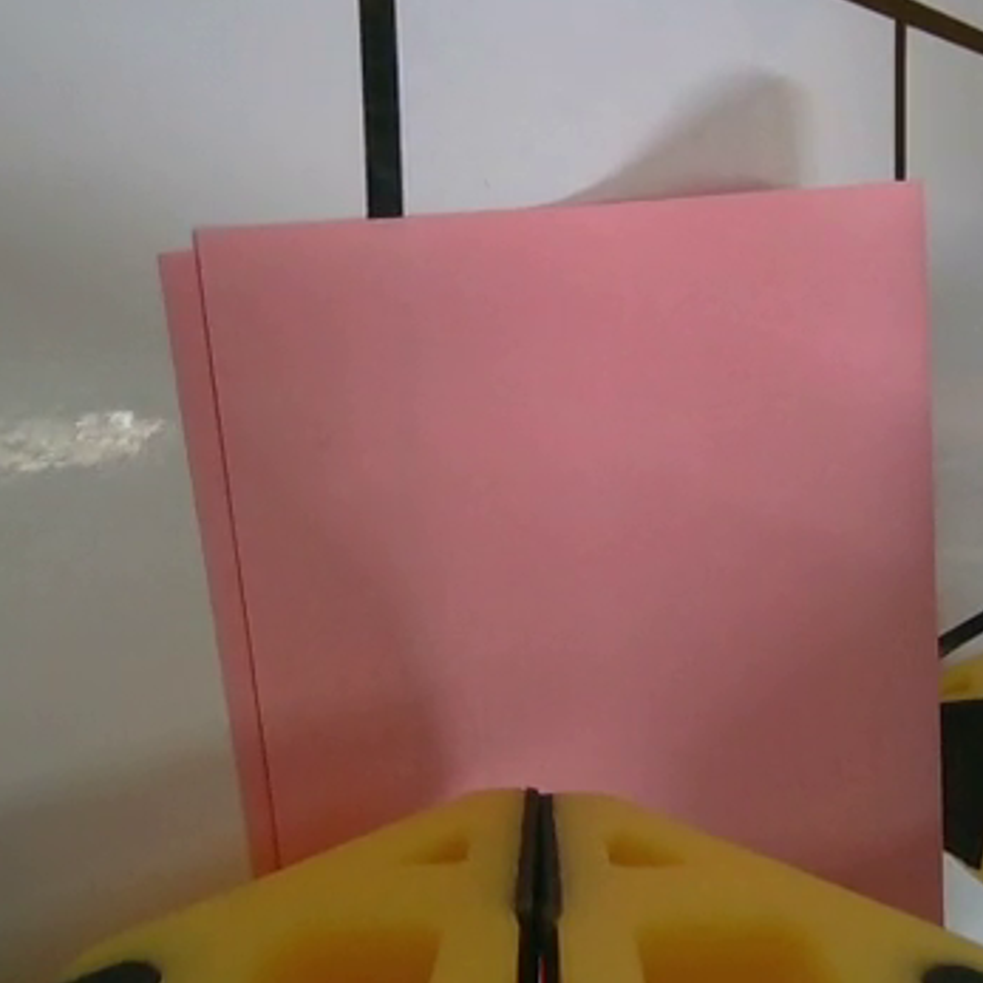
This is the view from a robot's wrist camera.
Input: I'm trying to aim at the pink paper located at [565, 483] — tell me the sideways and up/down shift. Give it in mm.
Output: right: 2 millimeters, up: 19 millimeters
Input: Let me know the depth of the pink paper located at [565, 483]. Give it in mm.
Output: 110 millimeters
